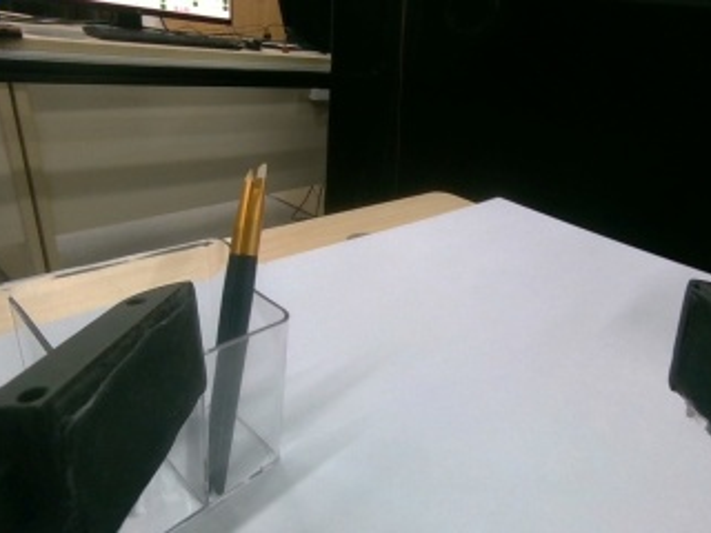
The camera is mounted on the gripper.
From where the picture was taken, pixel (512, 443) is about 272mm away.
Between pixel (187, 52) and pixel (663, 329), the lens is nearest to pixel (663, 329).
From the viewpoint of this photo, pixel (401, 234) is 533mm away.
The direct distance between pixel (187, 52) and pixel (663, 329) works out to 1457mm.
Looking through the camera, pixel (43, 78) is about 888mm away.
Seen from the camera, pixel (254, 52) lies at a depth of 1626mm.
